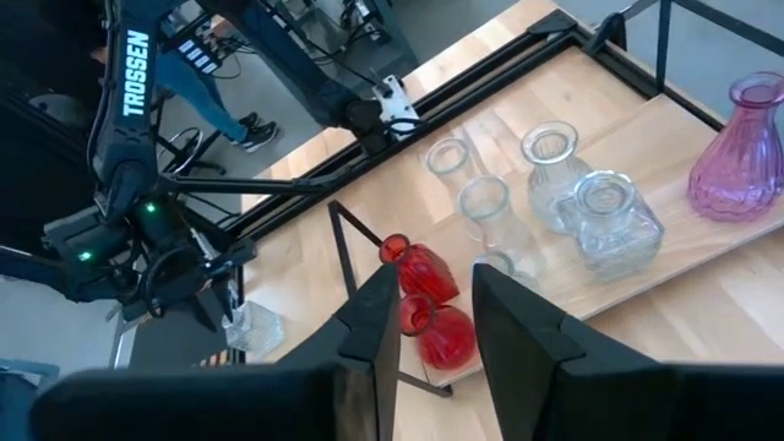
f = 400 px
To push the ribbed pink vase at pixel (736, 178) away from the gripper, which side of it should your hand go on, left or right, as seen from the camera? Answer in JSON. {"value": "left"}
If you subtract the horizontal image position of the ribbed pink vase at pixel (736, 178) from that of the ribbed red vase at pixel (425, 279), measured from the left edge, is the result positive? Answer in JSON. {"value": "no"}
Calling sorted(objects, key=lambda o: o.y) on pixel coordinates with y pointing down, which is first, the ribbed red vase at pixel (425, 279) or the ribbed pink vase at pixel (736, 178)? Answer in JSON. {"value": "the ribbed pink vase"}
